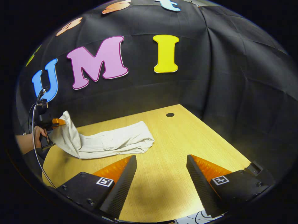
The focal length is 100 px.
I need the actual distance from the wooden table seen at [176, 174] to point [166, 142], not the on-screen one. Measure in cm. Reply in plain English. The Euclidean distance from the wooden table seen at [176, 174] to point [166, 142] measures 20 centimetres.
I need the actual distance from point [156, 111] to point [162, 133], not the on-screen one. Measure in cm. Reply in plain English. The Euclidean distance from point [156, 111] to point [162, 133] measures 28 centimetres.
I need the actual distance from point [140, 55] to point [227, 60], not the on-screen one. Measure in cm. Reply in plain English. The Euclidean distance from point [140, 55] to point [227, 60] measures 62 centimetres.
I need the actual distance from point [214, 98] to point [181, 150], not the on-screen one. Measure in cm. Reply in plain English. The Euclidean distance from point [214, 98] to point [181, 150] measures 59 centimetres.
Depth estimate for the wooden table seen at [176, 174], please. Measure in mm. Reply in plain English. The wooden table seen at [176, 174] lies at roughly 276 millimetres from the camera.
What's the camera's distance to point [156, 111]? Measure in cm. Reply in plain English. Seen from the camera, point [156, 111] lies at a depth of 77 centimetres.
